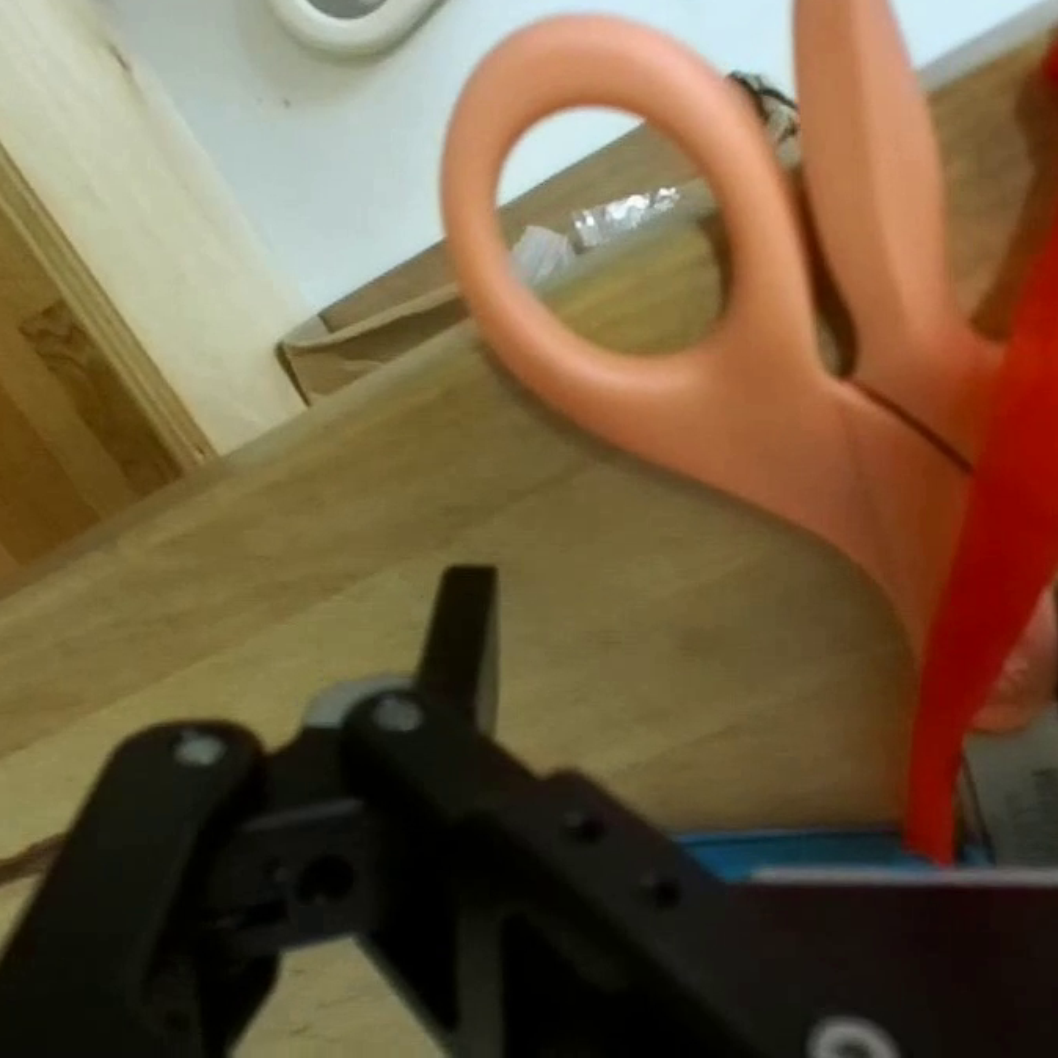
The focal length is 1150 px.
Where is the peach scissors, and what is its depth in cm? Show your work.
Location: (845, 451)
Edge pixels: (530, 389), (943, 262)
Apparent size = sqrt((943 - 530)^2 + (389 - 262)^2) = 432 px
Real size: about 5.3 cm
Depth = focal length * real size / apparent size = 1150 * 5.3 / 432 = 14.1 cm
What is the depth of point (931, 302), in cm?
14.1
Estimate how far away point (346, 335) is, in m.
0.314
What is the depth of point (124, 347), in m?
0.263
